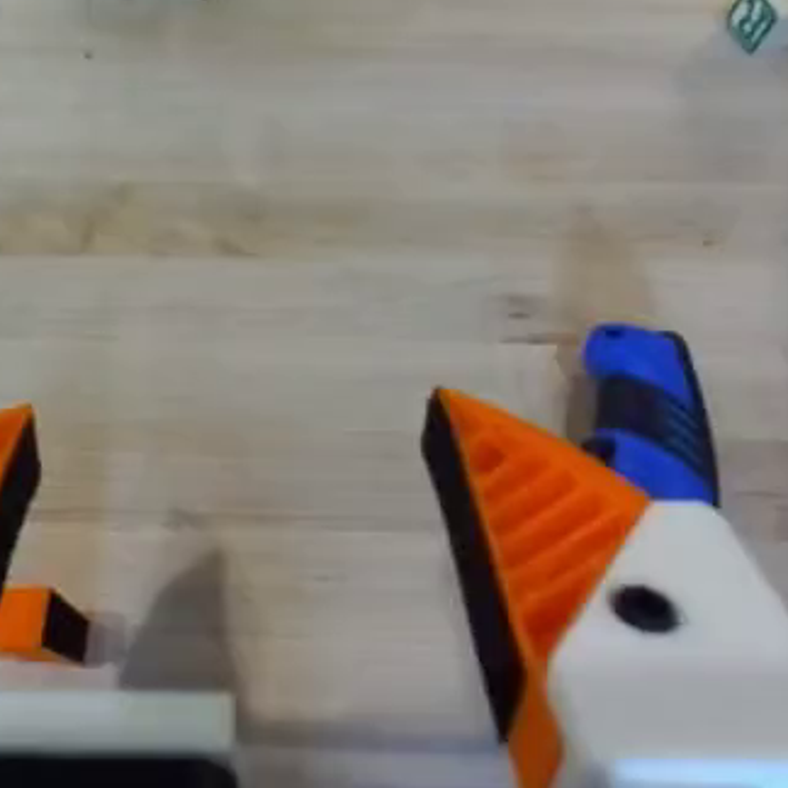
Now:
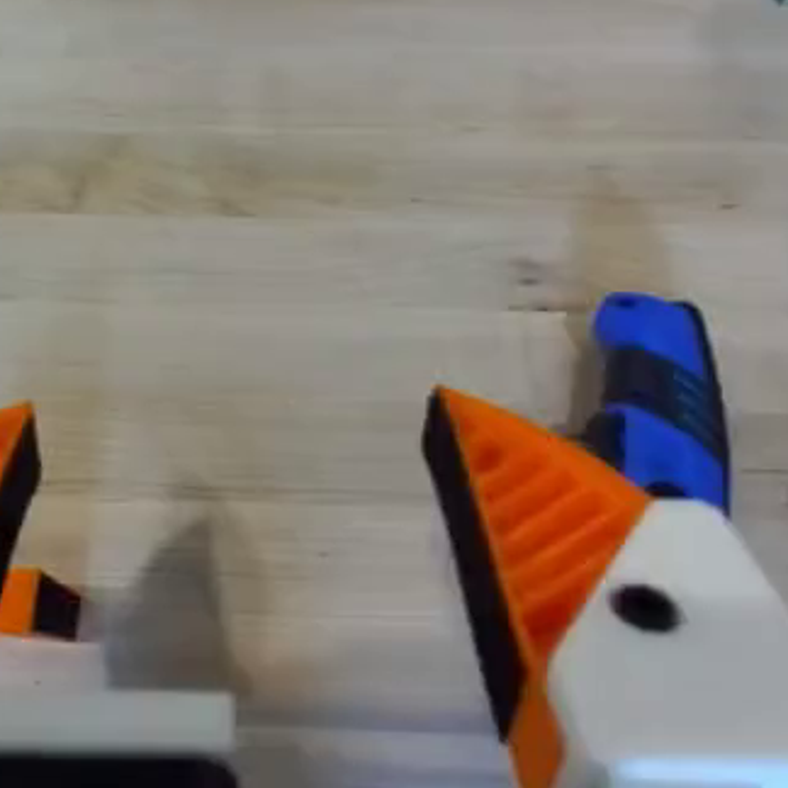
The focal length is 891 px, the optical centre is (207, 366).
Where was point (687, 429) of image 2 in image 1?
[676, 451]
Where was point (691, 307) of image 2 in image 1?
[676, 337]
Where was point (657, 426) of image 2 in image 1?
[648, 449]
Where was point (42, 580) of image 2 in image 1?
[52, 598]
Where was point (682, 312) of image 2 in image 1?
[667, 341]
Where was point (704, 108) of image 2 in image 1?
[682, 151]
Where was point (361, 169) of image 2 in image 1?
[356, 212]
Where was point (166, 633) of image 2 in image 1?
[172, 658]
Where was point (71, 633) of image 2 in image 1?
[79, 656]
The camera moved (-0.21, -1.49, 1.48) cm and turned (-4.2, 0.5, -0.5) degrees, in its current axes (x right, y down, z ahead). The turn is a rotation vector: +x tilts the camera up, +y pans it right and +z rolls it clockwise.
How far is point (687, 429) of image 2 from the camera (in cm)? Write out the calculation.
Match in image 1: (676, 451)
Lens distortion: small
With the camera's turn undone = (676, 451) rotated by (4.2, -0.5, 0.5) degrees = (664, 389)
Disparity in y = 389 − 429 = -40 px
Pixels from centre = 389 − 366 = 23 px
Depth = (focal length × move down − pixels from centre × move ahead) ÷ disparity = (891 × (-1.49) − 23 × 1.48) ÷ (-40) = (-1327.59 − 34.04) ÷ (-40) = -1361.63 ÷ (-40) = 34.0 cm
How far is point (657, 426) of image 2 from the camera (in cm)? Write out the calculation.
Match in image 1: (648, 449)
Lens distortion: small
With the camera's turn undone = (648, 449) rotated by (4.2, -0.5, 0.5) degrees = (636, 387)
Disparity in y = 387 − 426 = -39 px
Pixels from centre = 387 − 366 = 21 px
Depth = (focal length × move down − pixels from centre × move ahead) ÷ disparity = (891 × (-1.49) − 21 × 1.48) ÷ (-39) = (-1327.59 − 31.08) ÷ (-39) = -1358.67 ÷ (-39) = 34.8 cm
